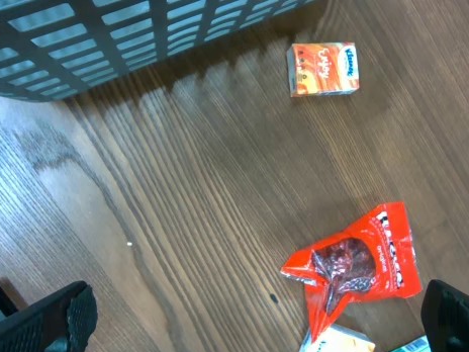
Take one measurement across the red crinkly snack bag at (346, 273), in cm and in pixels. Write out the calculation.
Real span ≈ 13.7 cm
Edge pixels: (305, 293), (411, 243)
Span in pixels = √((411 - 305)² + (293 - 243)²) = 117 px
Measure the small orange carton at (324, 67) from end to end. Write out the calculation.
Real span ≈ 7.7 cm
Edge pixels: (289, 70), (357, 66)
Span in pixels = √((357 - 289)² + (70 - 66)²) = 68 px
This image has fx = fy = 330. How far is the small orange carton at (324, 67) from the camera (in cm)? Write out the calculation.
Distance from the camera = focal length · real span / span in pixels = 330 · 7.7 / 68 = 37.4 cm
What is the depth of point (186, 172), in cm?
34.8
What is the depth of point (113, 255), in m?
0.33
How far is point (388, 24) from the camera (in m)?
0.40
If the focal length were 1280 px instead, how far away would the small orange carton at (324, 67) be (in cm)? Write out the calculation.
Distance from the camera = focal length · real span / span in pixels = 1280 · 7.7 / 68 = 144.9 cm
